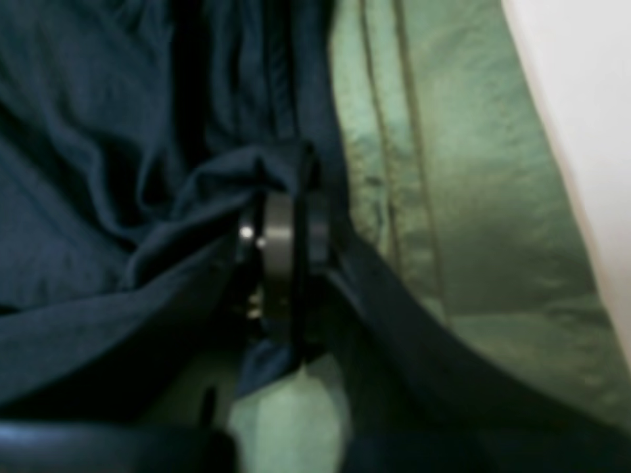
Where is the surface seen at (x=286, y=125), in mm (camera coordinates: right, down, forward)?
(-12, -43, 138)

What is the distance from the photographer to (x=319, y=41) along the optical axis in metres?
0.148

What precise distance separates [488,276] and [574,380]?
0.043 m

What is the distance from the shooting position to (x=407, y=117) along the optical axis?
0.143 metres

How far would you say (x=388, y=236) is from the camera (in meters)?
0.134

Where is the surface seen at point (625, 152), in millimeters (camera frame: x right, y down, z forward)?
(114, -31, 140)

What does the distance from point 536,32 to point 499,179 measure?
2.57 inches

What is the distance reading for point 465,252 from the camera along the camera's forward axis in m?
0.131

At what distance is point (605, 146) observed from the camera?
0.461 feet

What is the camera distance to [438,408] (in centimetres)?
5.0

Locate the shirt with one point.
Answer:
(35, 163)

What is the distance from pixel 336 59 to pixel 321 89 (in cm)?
1.9

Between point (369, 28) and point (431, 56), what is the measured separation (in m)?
0.029

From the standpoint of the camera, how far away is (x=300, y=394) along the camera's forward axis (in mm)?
123

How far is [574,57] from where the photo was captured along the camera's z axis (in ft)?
0.480
